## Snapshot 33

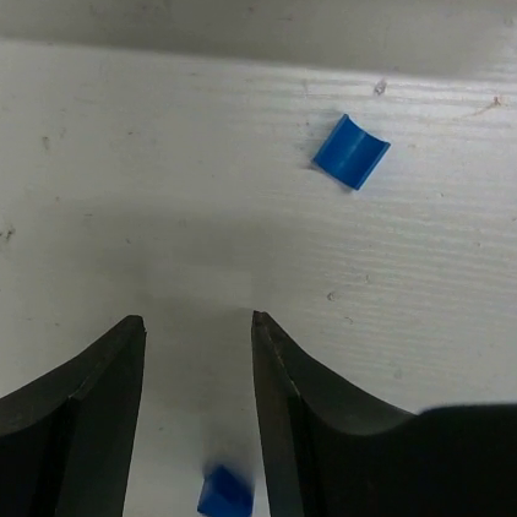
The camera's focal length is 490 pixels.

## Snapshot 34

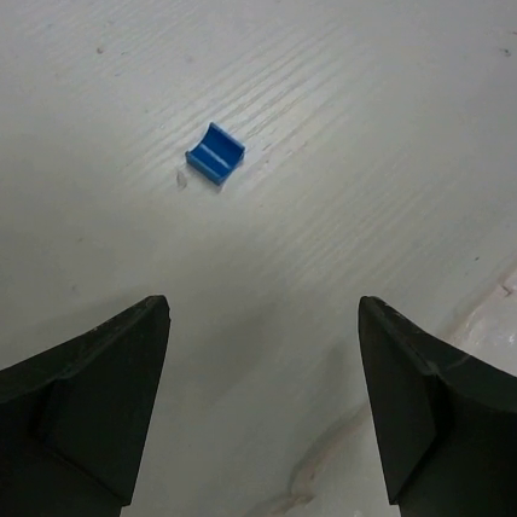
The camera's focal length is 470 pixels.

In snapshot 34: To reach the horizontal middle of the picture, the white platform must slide left.
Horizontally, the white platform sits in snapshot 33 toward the left.
